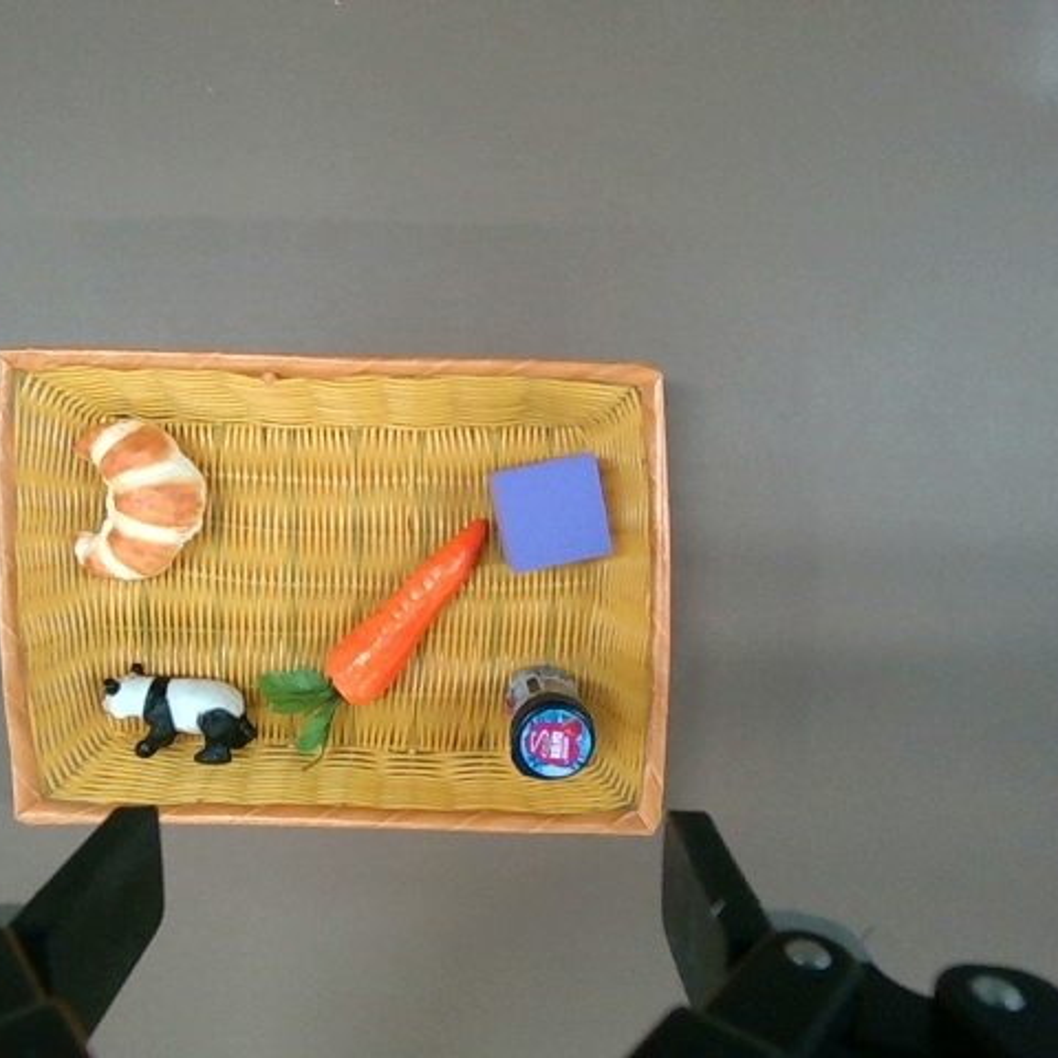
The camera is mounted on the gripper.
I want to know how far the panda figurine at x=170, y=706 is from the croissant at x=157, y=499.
roughly 132mm
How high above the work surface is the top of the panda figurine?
roughly 39mm
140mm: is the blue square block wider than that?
no
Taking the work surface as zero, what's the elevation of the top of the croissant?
roughly 56mm
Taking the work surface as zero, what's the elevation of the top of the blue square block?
roughly 69mm
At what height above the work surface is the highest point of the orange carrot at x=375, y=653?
roughly 45mm
